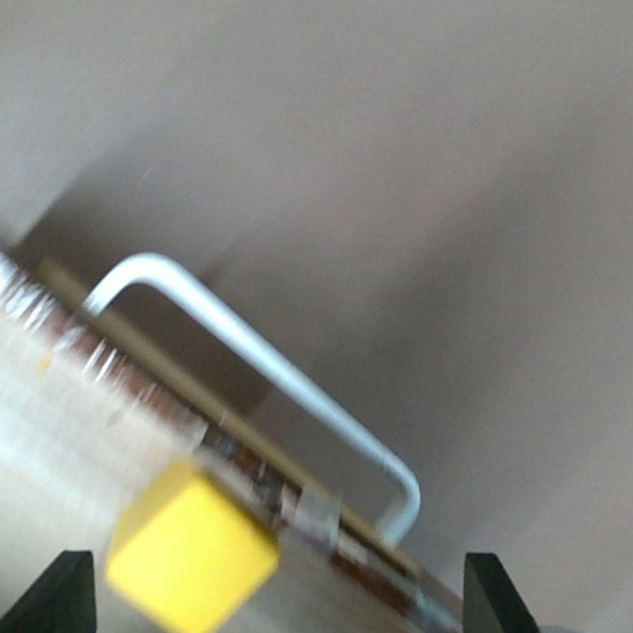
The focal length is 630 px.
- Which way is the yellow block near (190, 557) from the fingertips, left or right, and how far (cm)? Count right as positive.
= -4.0
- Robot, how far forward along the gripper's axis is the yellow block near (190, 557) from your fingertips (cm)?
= 7.8
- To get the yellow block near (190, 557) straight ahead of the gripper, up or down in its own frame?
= down
